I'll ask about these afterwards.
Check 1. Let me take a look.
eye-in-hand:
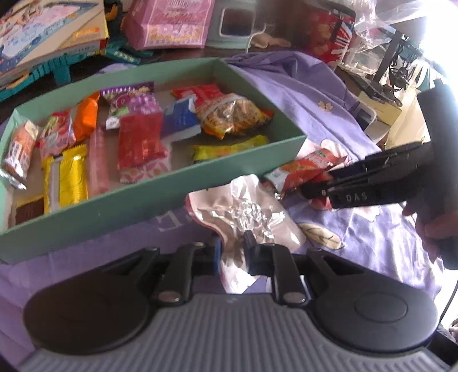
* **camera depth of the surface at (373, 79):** 65.5 cm
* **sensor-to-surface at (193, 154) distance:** 25.5 cm
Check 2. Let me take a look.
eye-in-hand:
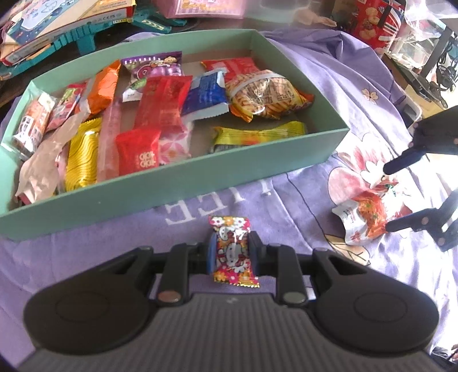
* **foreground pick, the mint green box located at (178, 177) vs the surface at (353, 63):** the mint green box located at (178, 177)
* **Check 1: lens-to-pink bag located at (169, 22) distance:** 37.9 cm
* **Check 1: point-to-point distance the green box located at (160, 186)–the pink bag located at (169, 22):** 44.4 cm
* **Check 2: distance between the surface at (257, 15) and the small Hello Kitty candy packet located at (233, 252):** 57.5 cm
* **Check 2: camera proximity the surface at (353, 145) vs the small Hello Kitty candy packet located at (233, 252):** the small Hello Kitty candy packet located at (233, 252)
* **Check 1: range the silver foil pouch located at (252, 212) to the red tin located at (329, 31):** 78.3 cm
